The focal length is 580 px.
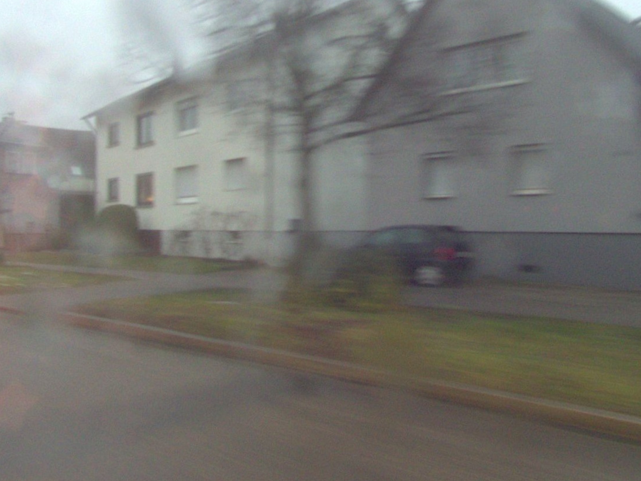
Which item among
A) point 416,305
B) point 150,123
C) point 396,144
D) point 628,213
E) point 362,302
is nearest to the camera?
point 362,302

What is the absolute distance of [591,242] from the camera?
13475mm

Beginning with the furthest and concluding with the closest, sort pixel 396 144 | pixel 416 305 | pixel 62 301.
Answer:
1. pixel 396 144
2. pixel 62 301
3. pixel 416 305

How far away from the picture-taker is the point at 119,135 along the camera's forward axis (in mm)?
28762

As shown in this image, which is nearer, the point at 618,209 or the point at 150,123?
the point at 618,209

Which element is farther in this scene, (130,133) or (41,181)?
(41,181)

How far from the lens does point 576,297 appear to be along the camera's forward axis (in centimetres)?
1124

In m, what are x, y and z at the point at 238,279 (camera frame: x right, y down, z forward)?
(-2.23, 1.03, 15.86)

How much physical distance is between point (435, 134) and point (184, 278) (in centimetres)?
785

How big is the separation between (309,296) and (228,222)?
41.3 feet

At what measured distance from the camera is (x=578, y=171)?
1361cm

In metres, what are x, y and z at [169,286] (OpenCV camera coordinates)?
(-3.76, 1.10, 14.42)

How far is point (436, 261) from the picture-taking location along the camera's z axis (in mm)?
13364

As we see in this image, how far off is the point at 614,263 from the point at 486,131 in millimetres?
4281

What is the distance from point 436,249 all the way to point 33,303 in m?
8.58

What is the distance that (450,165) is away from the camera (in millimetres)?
15848

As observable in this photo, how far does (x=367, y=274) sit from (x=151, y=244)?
1926 centimetres

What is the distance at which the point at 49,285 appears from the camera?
46.3ft

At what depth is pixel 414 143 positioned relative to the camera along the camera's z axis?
16.3 metres

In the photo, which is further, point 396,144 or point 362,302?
point 396,144

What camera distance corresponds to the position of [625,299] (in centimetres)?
1127

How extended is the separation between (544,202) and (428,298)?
4.74m

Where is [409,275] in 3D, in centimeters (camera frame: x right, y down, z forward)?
(137, 53, 918)
